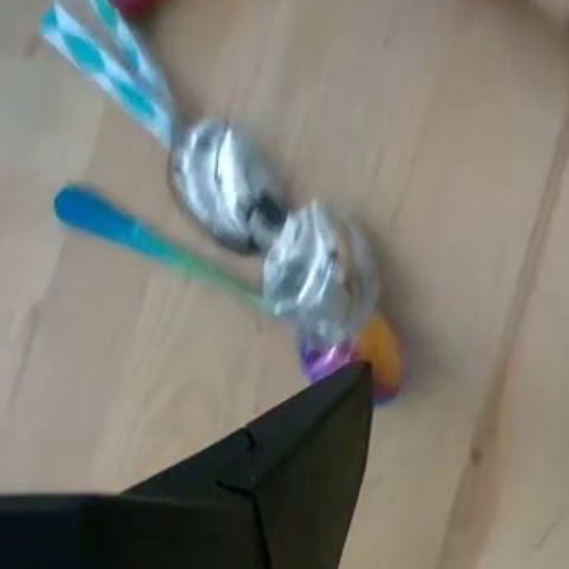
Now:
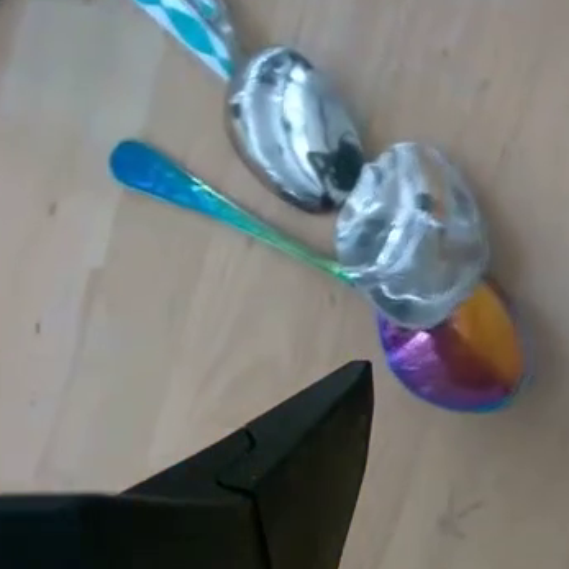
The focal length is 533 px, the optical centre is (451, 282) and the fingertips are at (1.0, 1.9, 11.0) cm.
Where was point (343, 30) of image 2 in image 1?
[267, 108]
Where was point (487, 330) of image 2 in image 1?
[378, 348]
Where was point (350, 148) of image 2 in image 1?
[271, 203]
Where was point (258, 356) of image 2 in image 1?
[194, 376]
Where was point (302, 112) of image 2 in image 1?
[232, 172]
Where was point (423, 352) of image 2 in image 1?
[331, 367]
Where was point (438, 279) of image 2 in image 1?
[342, 311]
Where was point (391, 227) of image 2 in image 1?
[308, 270]
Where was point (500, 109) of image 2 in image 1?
[393, 176]
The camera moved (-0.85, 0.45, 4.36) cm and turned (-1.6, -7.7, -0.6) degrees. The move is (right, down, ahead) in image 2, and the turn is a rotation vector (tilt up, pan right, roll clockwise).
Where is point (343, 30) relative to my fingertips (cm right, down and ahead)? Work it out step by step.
Same point in image 1: (267, 108)
Lens distortion: small
Corrected for the turn = (267, 108) rotated by (1.6, 7.7, 0.6) degrees = (345, 96)
Parallax in y = 96 - 30 = 66 px
Pixels from centre = 96 - 282 = -186 px
Depth = (focal length * move down - pixels from centre * move ahead) / parallax = (533 * 0.45 - (-186) * 4.36) / 66 = (239.85 - (-810.96)) / 66 = 1050.81 / 66 = 15.9 cm
Right of the camera = (x - centre x) * depth / focal length = (343 - 451) * 15.9 / 533 = -3.2 cm
Down from the camera = (y - centre y) * depth / focal length = (30 - 282) * 15.9 / 533 = -7.5 cm
From the fingertips = (right, down, depth) - fingertips = (-3.2, -7.5, 15.9) - (1.0, 1.9, 11.0) = (-4.2, -9.4, 4.9) cm
Between the fingers? no
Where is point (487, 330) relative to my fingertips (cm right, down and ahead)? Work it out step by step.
Same point in image 1: (378, 348)
Lens distortion: small
Corrected for the turn = (378, 348) rotated by (1.6, 7.7, 0.6) degrees = (450, 332)
Parallax in x = 450 - 487 = -37 px
Pixels from centre = 450 - 451 = -1 px
Depth = (focal length * move right - pixels from centre * move ahead) / parallax = (533 * (-0.85) - (-1) * 4.36) / (-37) = (-453.05 - (-4.36)) / (-37) = -448.69 / (-37) = 12.1 cm
Right of the camera = (x - centre x) * depth / focal length = (487 - 451) * 12.1 / 533 = 0.8 cm
Down from the camera = (y - centre y) * depth / focal length = (330 - 282) * 12.1 / 533 = 1.1 cm
From the fingertips = (right, down, depth) - fingertips = (0.8, 1.1, 12.1) - (1.0, 1.9, 11.0) = (-0.2, -0.8, 1.1) cm
Between the fingers? maybe
